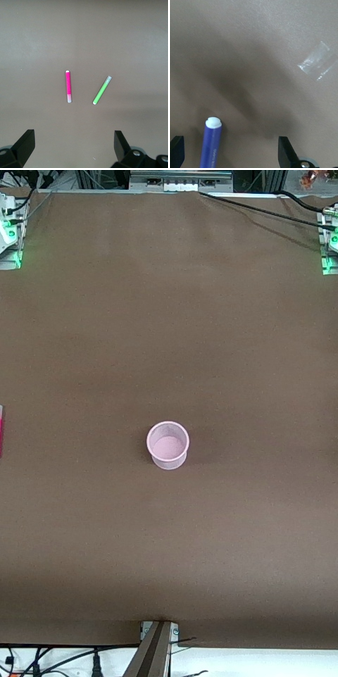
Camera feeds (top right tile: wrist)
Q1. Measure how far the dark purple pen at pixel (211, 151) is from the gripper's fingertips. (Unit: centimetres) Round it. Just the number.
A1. 2

